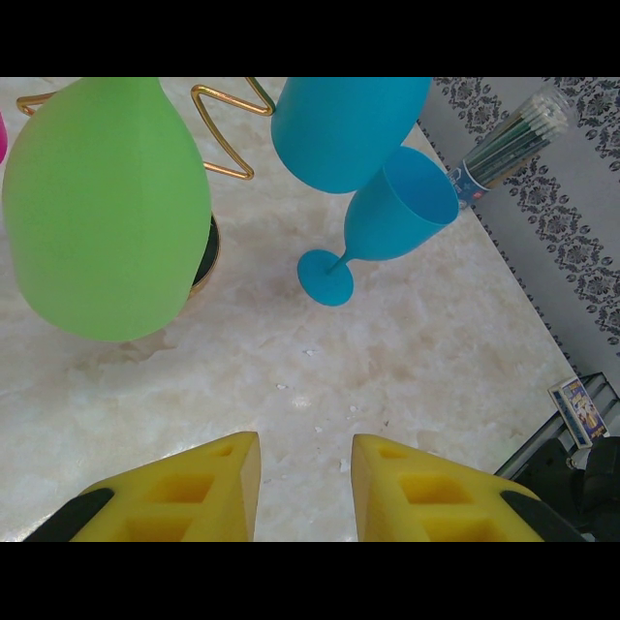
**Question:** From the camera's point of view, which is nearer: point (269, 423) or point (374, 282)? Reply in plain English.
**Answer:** Of point (269, 423) and point (374, 282), the lower depth value goes to point (269, 423).

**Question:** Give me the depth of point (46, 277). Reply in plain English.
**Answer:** The depth of point (46, 277) is 14.4 cm.

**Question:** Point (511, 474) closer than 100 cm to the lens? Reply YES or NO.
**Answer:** YES

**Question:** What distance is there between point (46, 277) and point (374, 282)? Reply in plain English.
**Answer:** A straight line from point (46, 277) to point (374, 282) would be 39.1 cm long.

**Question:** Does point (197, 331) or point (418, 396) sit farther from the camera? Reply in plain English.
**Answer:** Of point (197, 331) and point (418, 396), the one with the larger depth is point (418, 396).

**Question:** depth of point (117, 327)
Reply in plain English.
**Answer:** The camera sees point (117, 327) at a depth of 17.1 cm.

